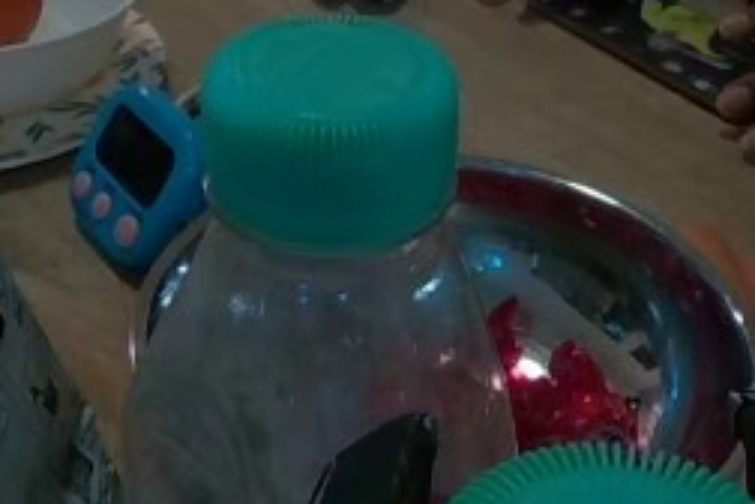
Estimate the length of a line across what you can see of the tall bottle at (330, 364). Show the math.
Real span ≈ 4.9 cm
Endpoints: (127, 397), (488, 339)
Span in pixels = sqrt((488 - 127)^2 + (397 - 339)^2) = 366 px
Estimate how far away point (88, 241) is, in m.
0.440
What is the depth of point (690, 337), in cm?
36.2
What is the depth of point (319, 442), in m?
0.143
